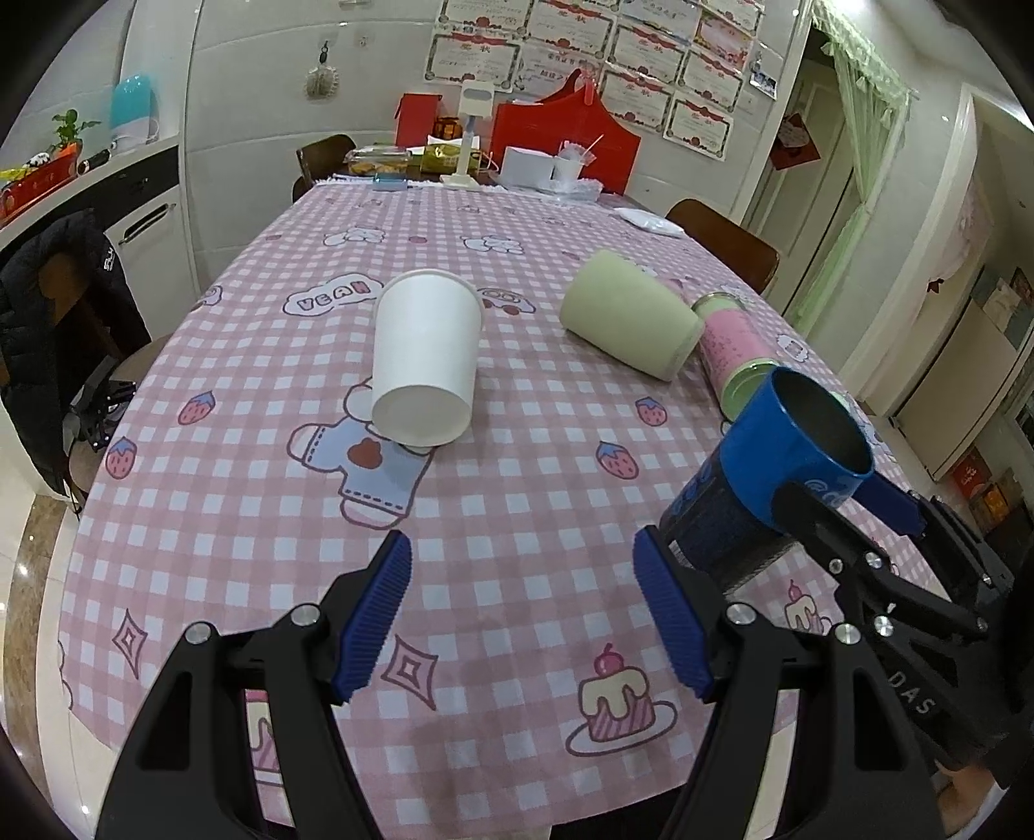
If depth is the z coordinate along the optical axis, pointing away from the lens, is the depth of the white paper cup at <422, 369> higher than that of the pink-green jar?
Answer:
No.
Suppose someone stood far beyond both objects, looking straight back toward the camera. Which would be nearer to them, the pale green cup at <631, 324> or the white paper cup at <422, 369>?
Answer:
The pale green cup.
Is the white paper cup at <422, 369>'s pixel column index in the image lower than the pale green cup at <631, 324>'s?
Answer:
Yes.
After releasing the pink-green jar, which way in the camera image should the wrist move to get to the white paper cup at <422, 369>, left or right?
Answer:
Left.
